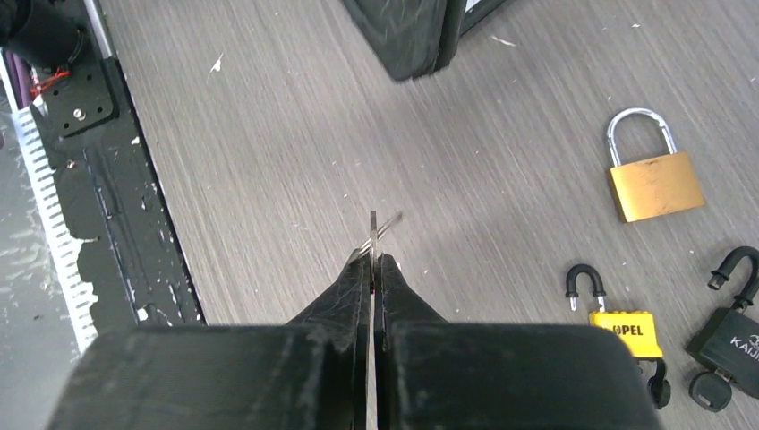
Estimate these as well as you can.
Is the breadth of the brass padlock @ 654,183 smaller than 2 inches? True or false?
False.
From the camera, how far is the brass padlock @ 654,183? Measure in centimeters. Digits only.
33.1
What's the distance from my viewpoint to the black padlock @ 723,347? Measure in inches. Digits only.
12.0
